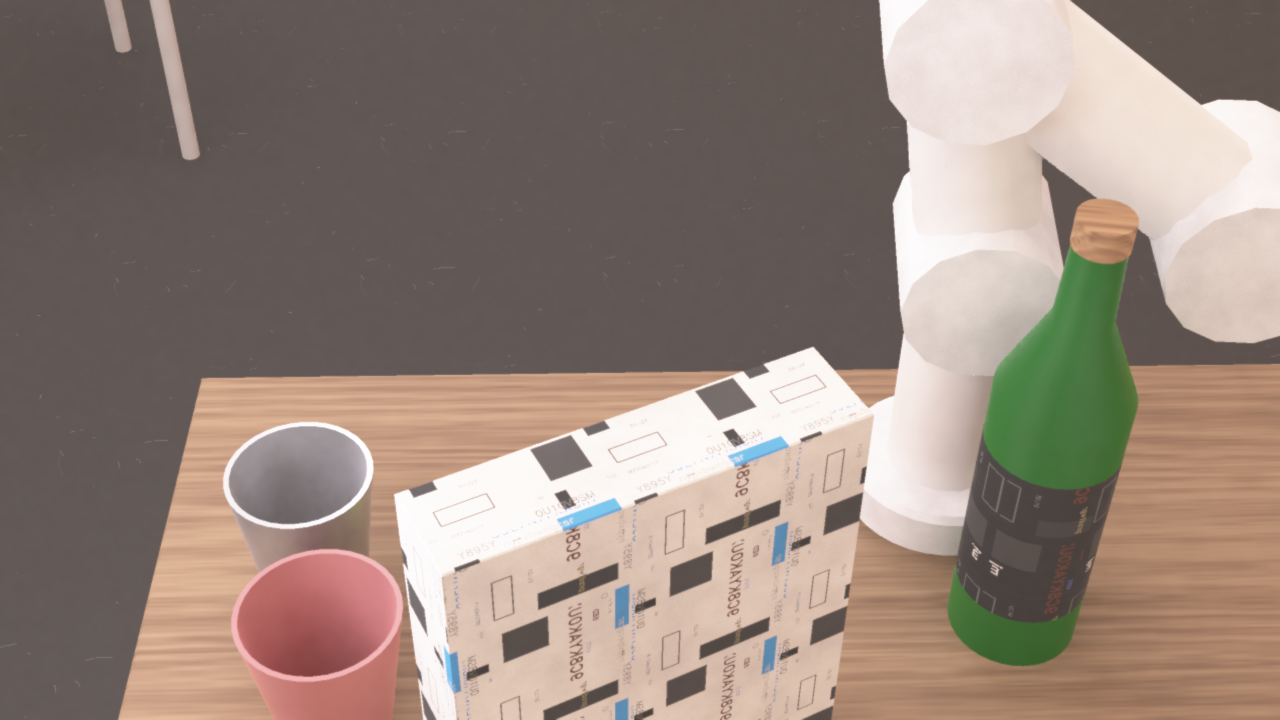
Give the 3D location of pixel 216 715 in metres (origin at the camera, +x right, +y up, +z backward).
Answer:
(-0.241, -0.202, -0.953)

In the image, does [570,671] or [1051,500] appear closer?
[570,671]

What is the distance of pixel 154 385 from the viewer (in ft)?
7.71

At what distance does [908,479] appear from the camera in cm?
104.9

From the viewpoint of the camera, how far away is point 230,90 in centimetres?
291.3

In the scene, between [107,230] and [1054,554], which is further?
[107,230]

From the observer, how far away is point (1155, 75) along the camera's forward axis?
2.850 feet

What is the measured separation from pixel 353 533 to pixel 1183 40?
2498 mm

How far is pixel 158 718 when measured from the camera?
95.1 cm

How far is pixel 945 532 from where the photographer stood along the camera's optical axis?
1.03 m

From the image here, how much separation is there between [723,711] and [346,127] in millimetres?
2140

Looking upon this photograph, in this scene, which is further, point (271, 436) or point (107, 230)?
point (107, 230)

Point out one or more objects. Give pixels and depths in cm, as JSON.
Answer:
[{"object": "cup", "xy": [301, 491], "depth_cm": 101.5}]

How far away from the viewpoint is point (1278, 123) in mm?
919

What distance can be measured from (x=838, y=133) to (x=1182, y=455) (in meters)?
1.77

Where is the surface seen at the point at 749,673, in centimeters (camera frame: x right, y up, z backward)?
(5.4, -15.5, -83.0)

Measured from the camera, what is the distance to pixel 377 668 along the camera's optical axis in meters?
0.88

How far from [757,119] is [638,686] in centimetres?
215.5
